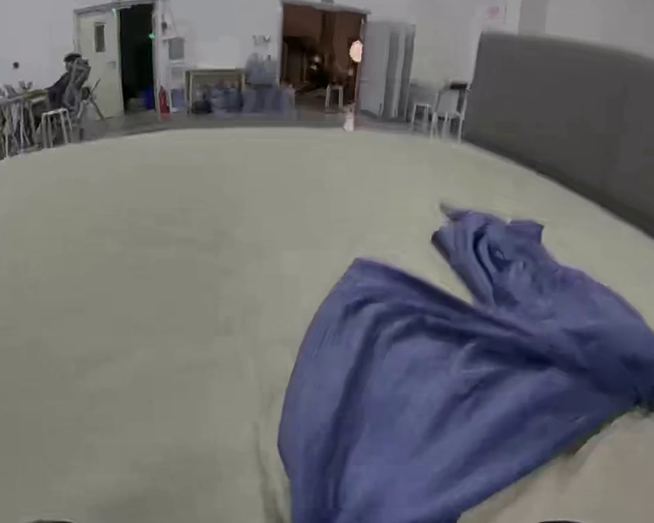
**Question:** Which has the larger depth value, pixel (x=207, y=70) or pixel (x=101, y=159)? Answer in JSON.
**Answer:** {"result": "pixel (x=207, y=70)"}

**Question:** Using depth, how far is pixel (x=223, y=306) from pixel (x=207, y=70) (centimeters)? Answer in JSON.
**Answer:** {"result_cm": 660.5}

**Question:** What depth would a depth sensor at the camera report for pixel (x=172, y=234) (centimeters)? Answer in JSON.
**Answer:** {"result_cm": 48.2}

**Question:** Is pixel (x=383, y=76) nearer than 2000 cm to the camera or not? Answer in JSON.
**Answer:** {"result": true}

**Question:** Can you tell how far pixel (x=41, y=48) is from the camera (centimeters)? Answer in JSON.
**Answer:** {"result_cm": 472.3}

**Question:** What's the camera's distance to pixel (x=35, y=490) (centimeters)? Answer in JSON.
**Answer:** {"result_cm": 15.7}

**Question:** What's the depth to pixel (x=223, y=306) (centimeters)? Answer in JSON.
**Answer:** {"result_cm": 35.0}

**Question:** Pixel (x=41, y=48) from pixel (x=35, y=490), distance (centimeters)? Answer in JSON.
**Answer:** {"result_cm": 754.3}

